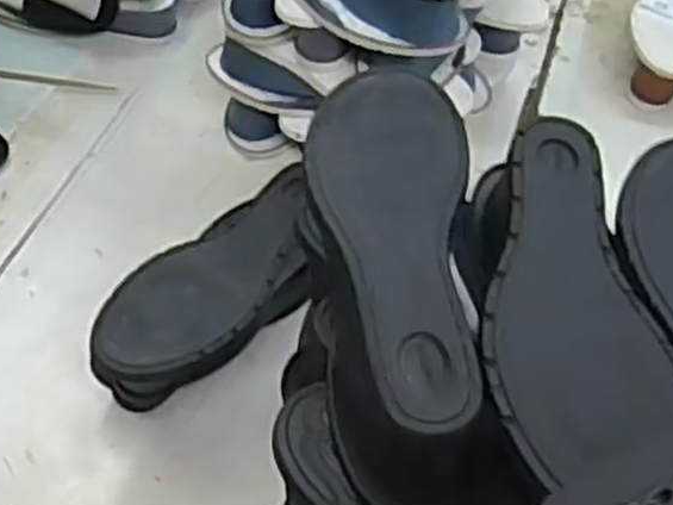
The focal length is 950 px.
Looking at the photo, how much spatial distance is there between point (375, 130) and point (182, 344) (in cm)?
24.3

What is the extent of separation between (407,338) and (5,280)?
531 mm

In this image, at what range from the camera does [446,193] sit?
1.721ft

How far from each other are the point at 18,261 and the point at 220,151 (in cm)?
23.3

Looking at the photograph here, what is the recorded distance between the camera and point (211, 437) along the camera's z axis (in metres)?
0.803

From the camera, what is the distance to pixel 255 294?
2.382ft

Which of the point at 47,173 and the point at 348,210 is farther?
the point at 47,173

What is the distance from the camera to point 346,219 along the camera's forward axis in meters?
0.507

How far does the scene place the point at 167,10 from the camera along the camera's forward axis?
1068mm

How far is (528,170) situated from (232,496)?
38.1 cm

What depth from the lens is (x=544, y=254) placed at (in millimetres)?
510

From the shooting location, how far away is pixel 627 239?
52.2 centimetres

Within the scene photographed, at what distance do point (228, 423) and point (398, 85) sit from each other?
0.358 m

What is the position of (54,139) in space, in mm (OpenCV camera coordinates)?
(-295, -118, 980)

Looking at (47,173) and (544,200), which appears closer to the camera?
(544,200)

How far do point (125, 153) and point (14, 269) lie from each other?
0.558 ft

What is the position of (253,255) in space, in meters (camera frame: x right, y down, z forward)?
(-0.066, 0.001, 0.751)

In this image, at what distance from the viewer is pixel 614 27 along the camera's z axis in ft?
3.875

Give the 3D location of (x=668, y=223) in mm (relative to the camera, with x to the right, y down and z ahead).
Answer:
(180, -17, 522)

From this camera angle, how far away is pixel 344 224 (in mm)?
505
